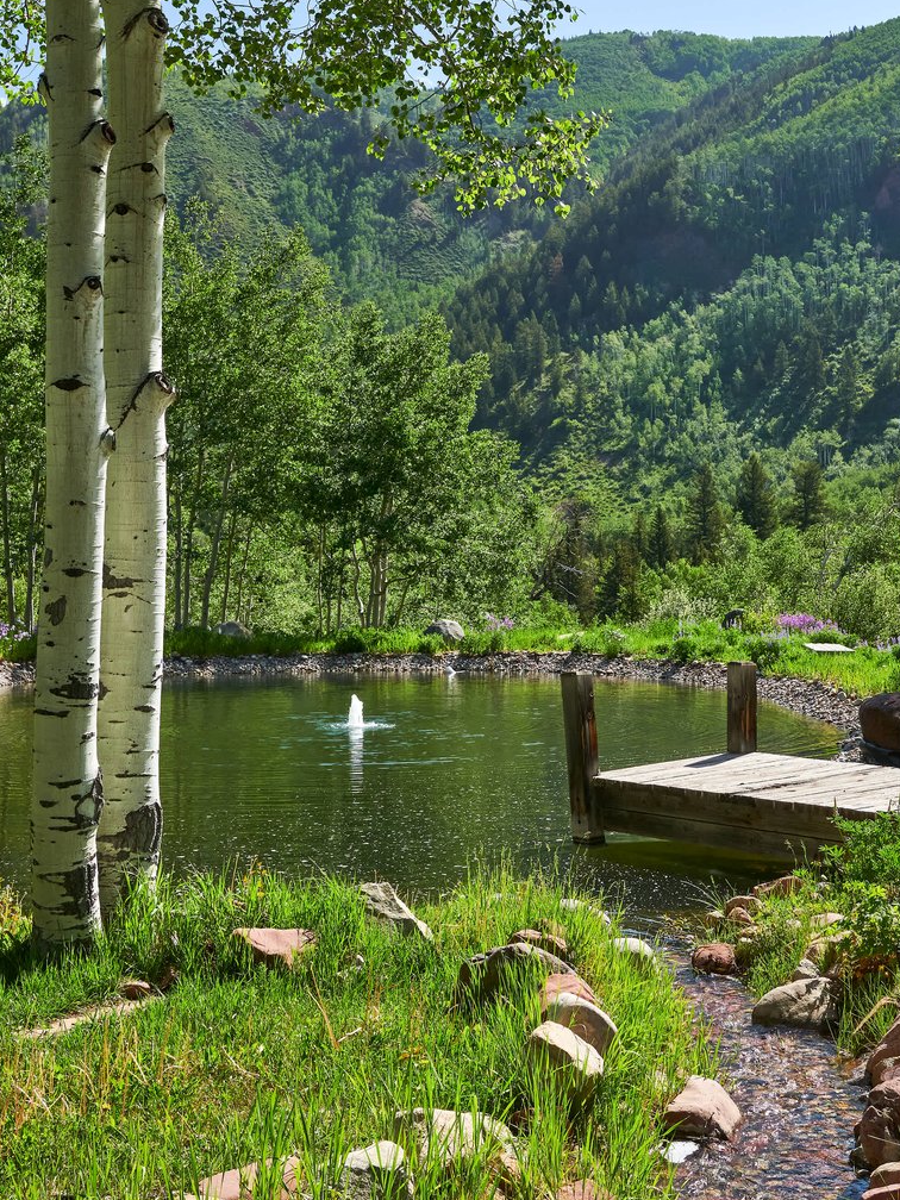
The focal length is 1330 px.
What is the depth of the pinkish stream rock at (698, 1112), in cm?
543.0
